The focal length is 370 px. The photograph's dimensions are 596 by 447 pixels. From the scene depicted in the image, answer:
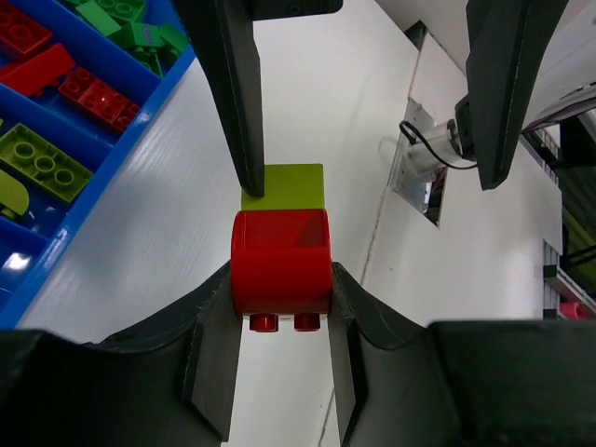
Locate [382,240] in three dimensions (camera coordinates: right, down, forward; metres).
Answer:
(0.116, 0.024, 0.527)

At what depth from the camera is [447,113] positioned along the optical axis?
71.9 cm

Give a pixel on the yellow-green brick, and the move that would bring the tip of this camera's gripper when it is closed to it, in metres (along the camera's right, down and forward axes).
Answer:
(291, 184), offset (0.003, -0.034, -0.009)

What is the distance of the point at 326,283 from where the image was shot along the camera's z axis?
0.117m

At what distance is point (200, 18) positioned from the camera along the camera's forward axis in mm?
104

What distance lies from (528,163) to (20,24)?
101.0 cm

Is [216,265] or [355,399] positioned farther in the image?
[216,265]

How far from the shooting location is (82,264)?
304 mm

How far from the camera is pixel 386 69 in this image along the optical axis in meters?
0.637

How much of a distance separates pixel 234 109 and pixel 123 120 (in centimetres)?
27.0

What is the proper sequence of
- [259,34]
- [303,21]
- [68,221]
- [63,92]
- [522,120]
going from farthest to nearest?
[303,21]
[259,34]
[63,92]
[68,221]
[522,120]

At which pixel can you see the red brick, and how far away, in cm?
(280, 261), 11.7 cm

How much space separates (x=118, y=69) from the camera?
1.055 feet

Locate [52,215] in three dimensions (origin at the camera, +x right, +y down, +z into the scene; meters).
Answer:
(-0.203, -0.007, 0.294)

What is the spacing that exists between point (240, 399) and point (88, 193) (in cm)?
24.0

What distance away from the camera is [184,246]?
35.9 centimetres

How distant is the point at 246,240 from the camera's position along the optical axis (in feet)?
0.404

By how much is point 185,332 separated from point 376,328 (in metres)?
0.041

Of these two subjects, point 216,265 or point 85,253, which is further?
point 216,265
